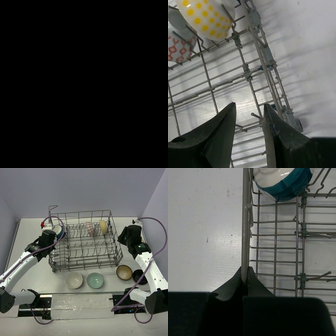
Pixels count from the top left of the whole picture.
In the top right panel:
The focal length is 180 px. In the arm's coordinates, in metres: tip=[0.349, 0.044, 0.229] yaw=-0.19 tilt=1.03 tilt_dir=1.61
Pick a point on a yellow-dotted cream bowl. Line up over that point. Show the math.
Yellow-dotted cream bowl: pixel (204, 7)
Spot straight below the gripper: (291, 107)
Offset right in the image ~ -0.113 m
Offset up in the image ~ 0.159 m
Image right, in the arm's axes = (cos(yaw), sin(yaw)) = (cos(-0.19), sin(-0.19)) = (0.982, -0.189)
Image up, in the arm's axes = (-sin(yaw), cos(yaw)) = (0.189, 0.982)
Move = offset right * image right + offset up * image up = -0.113 * (0.982, -0.189) + 0.159 * (0.189, 0.982) = (-0.081, 0.177) m
New position = tip + move = (0.349, 0.044) + (-0.081, 0.177) = (0.268, 0.221) m
Distance to move = sqrt((-0.081)**2 + 0.177**2) = 0.195 m
Lined up before moving (within 0.02 m)? 0.195 >= 0.02, so no
